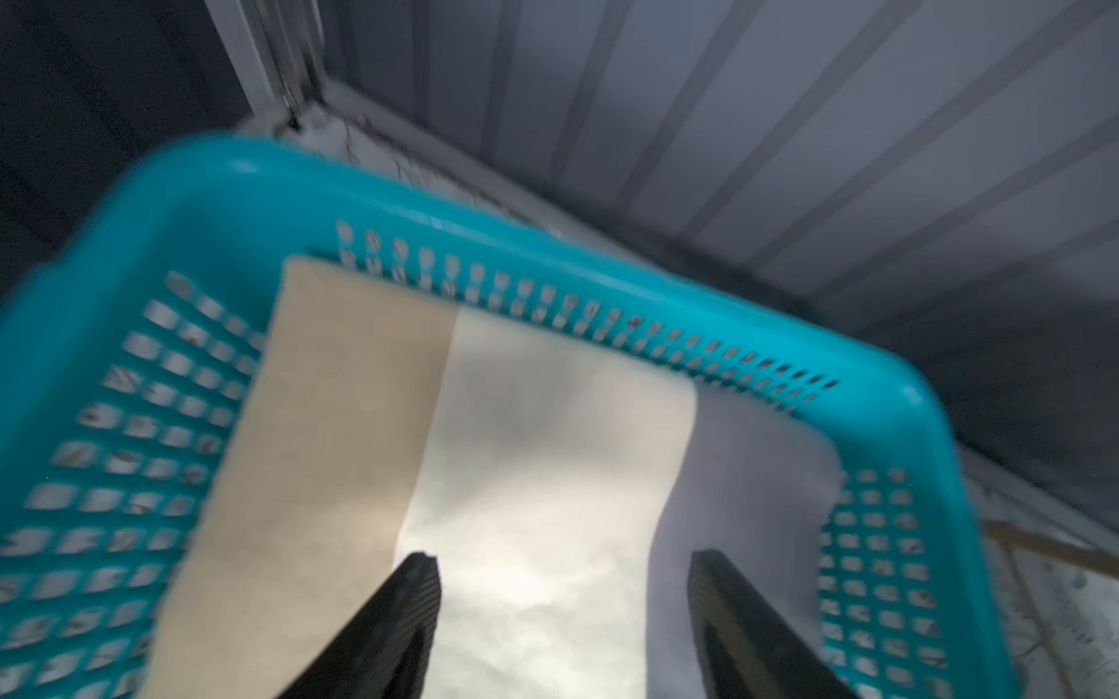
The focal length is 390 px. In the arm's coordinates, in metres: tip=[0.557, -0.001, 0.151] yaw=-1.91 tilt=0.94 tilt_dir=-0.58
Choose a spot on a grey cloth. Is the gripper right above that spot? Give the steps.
Grey cloth: at (755, 491)
Spot straight below the gripper: (507, 558)
Gap right in the image ≈ 0.111 m
Gap up in the image ≈ 0.024 m
Image right, in the arm's axes = (cos(yaw), sin(yaw)) = (cos(-1.91), sin(-1.91)) = (-0.333, -0.943)
Image up, in the arm's axes = (-sin(yaw), cos(yaw)) = (0.943, -0.333)
Move = gap right × image right + gap up × image up = 0.111 × (-0.333, -0.943) + 0.024 × (0.943, -0.333) = (-0.014, -0.113) m
Goal = tip + move = (0.557, -0.001) + (-0.014, -0.113) = (0.543, -0.114) m
Length of the move = √((-0.014)² + (-0.113)²) = 0.114 m
Lined up (within 0.02 m)? 0.114 ≥ 0.02, so no
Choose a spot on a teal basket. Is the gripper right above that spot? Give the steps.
Teal basket: at (134, 328)
Spot straight below the gripper: (507, 558)
Gap right in the image ≈ -0.123 m
Gap up in the image ≈ 0.061 m
Image right, in the arm's axes = (cos(yaw), sin(yaw)) = (cos(-1.91), sin(-1.91)) = (-0.333, -0.943)
Image up, in the arm's axes = (-sin(yaw), cos(yaw)) = (0.943, -0.333)
Move = gap right × image right + gap up × image up = -0.123 × (-0.333, -0.943) + 0.061 × (0.943, -0.333) = (0.098, 0.096) m
Goal = tip + move = (0.557, -0.001) + (0.098, 0.096) = (0.655, 0.095) m
Length of the move = √(0.098² + 0.096²) = 0.137 m
Lined up (within 0.02 m)? 0.137 ≥ 0.02, so no
